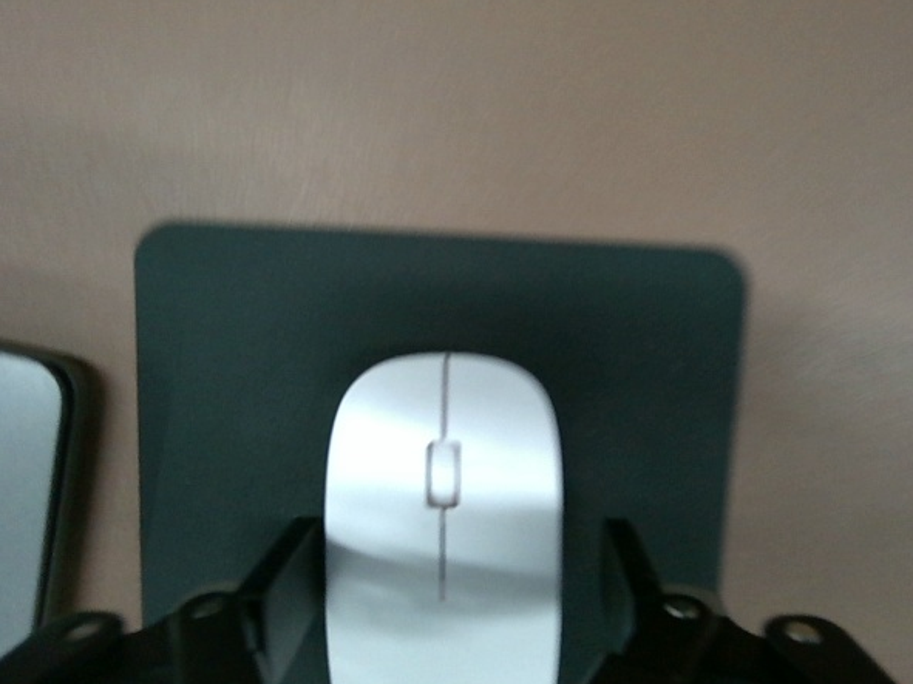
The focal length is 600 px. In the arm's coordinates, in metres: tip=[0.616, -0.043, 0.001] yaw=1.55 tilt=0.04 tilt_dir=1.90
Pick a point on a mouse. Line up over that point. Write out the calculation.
Mouse: at (444, 501)
Where the gripper would land: (461, 563)
Error right in the image ≈ -0.003 m
Error up in the image ≈ 0.023 m
Image right, in the arm's axes = (cos(yaw), sin(yaw)) = (cos(1.55), sin(1.55)) = (0.021, 1.000)
Image up, in the arm's axes = (-sin(yaw), cos(yaw)) = (-1.000, 0.021)
Move = error right × image right + error up × image up = -0.003 × (0.021, 1.000) + 0.023 × (-1.000, 0.021) = (-0.023, -0.003) m
Goal = tip + move = (0.616, -0.043) + (-0.023, -0.003) = (0.593, -0.046) m
Distance to move = √((-0.023)² + (-0.003)²) = 0.023 m
Already lined up (within 0.02 m)? 0.023 ≥ 0.02, so no
